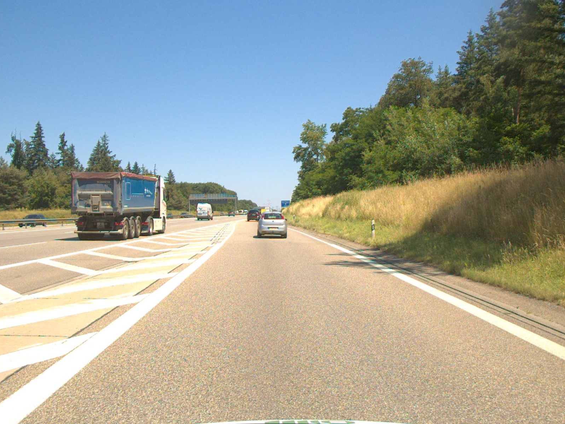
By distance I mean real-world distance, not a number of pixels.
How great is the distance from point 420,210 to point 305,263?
30.8 ft

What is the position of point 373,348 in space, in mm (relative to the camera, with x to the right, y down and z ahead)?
(1039, 1488, 6513)

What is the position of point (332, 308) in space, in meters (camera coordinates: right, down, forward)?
(0.80, 1.48, 9.15)

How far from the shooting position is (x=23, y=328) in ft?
24.5

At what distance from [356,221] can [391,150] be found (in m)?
27.0

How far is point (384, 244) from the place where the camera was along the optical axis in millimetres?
22786

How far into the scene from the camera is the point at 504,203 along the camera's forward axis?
59.0 feet

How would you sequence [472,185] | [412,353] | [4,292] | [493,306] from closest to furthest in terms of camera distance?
[412,353] → [493,306] → [4,292] → [472,185]

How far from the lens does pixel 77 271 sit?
14633mm

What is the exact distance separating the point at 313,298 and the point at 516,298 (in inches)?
140

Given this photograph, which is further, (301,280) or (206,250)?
(206,250)

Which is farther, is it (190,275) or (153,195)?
(153,195)

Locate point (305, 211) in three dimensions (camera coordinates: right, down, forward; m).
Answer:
(2.80, -0.05, 68.17)

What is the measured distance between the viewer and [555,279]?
11.0 m

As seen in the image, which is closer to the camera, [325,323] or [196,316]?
[325,323]

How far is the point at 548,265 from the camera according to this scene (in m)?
12.0

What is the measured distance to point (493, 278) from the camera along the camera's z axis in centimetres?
1188

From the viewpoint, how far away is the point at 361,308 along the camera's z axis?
29.9 feet

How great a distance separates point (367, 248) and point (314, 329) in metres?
16.5

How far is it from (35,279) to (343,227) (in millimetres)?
25175

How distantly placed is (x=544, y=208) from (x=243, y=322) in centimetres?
1039

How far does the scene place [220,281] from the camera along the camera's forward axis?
1271cm

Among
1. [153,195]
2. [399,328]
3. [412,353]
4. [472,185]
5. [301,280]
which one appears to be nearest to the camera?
[412,353]
